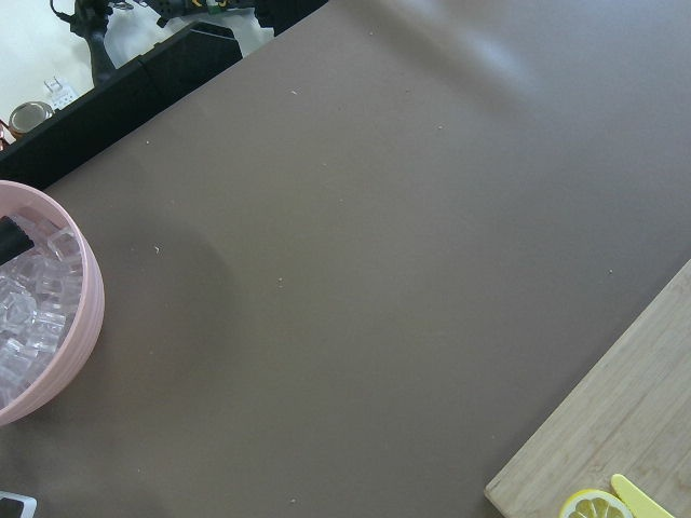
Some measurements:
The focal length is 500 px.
The surface at (450, 447) or the surface at (35, 168): which one is nearer the camera? Answer in a sentence.
Answer:
The surface at (450, 447) is nearer.
From where the camera stands, is the surface at (366, 329) or the surface at (455, 134) closer? Answer in a sentence.
Answer:
That would be the surface at (366, 329).
Distance of the surface at (412, 495) from camera < 70 cm? (yes/no)
Answer:
yes
Check whether the distance from the camera to the surface at (610, 322) is below 30 cm. (yes/no)
Answer:
no
What depth does the camera see the surface at (450, 134) at? Tell me briefly.
Answer:
Roughly 51.1 cm from the viewpoint.
Find the real distance, not the image one, between the surface at (450, 447) and the surface at (455, 134). Tell me briefly.
Answer:
Best guess: 30.0 cm.
need distance the surface at (610, 322) to the surface at (412, 495)
Answer in a sentence.
Answer:
That's roughly 22.3 cm.
What is the Euclidean distance between the surface at (35, 168) and the surface at (366, 329)? Tell me briefly.
Answer:
Around 36.0 cm.
